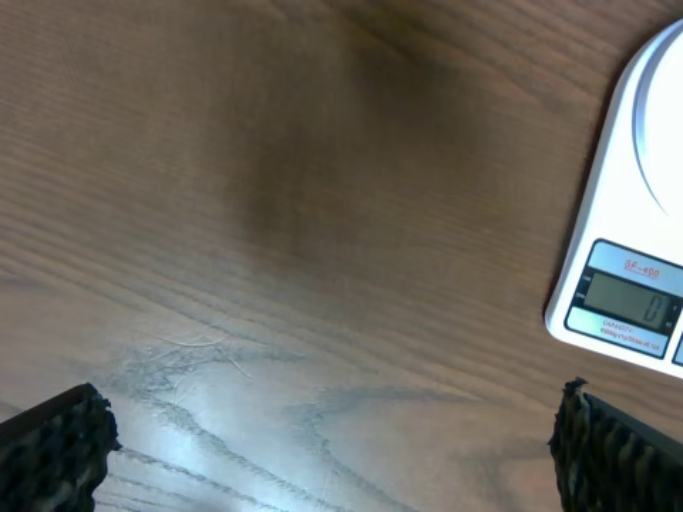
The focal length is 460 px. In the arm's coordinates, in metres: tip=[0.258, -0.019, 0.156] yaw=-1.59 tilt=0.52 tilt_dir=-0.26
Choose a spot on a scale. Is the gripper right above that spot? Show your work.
Scale: pixel (669, 299)
Where the gripper would land: (294, 330)
Offset right in the picture ~ 0.215 m
Offset up in the picture ~ 0.018 m
Picture right, in the arm's axes = (cos(yaw), sin(yaw)) = (cos(-1.59), sin(-1.59)) = (-0.019, -1.000)
Picture up, in the arm's axes = (-sin(yaw), cos(yaw)) = (1.000, -0.019)
Move = offset right * picture right + offset up * picture up = 0.215 * (-0.019, -1.000) + 0.018 * (1.000, -0.019) = (0.014, -0.215) m
Goal = tip + move = (0.258, -0.019) + (0.014, -0.215) = (0.272, -0.234) m
Length of the move = sqrt(0.014**2 + (-0.215)**2) = 0.215 m
Lined up (within 0.02 m)? 0.215 >= 0.02, so no
